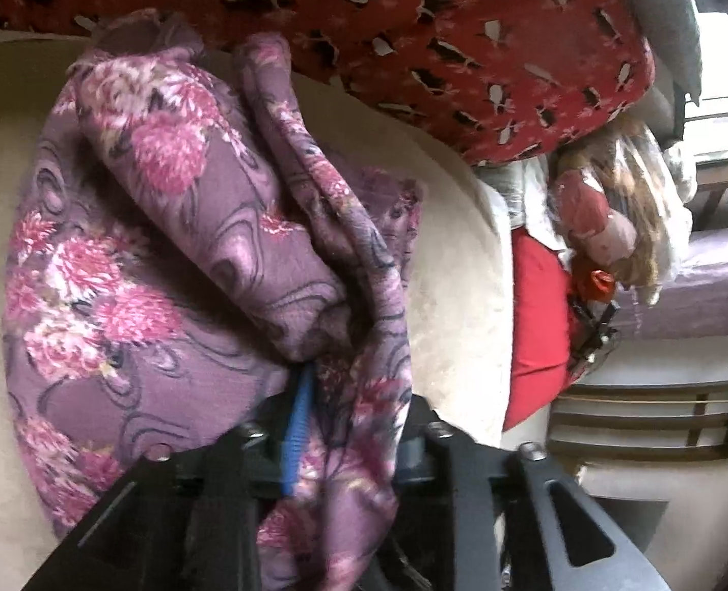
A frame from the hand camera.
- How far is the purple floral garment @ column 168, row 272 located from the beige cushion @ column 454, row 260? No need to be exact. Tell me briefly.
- About 249 millimetres apart.
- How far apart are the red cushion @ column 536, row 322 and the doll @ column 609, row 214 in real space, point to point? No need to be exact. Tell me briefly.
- Close to 295 millimetres.
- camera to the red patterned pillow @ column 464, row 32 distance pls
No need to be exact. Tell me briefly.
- It's about 169 millimetres away.
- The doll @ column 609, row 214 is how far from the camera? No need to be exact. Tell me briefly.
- Estimated at 478 millimetres.
